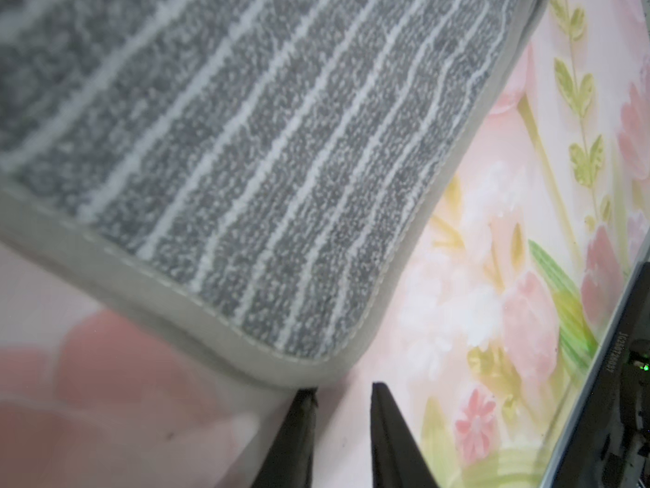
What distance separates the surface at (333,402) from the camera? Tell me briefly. 105 millimeters from the camera.
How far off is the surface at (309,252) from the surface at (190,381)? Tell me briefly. Best guess: 44 millimeters.
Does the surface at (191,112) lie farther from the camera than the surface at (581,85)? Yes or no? No
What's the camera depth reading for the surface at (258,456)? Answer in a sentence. It's roughly 94 millimeters from the lens.
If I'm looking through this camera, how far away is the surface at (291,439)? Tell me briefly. Approximately 75 millimeters.
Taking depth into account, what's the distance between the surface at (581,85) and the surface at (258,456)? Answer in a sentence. My estimate is 260 millimeters.
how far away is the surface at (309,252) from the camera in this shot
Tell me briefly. Roughly 94 millimeters.
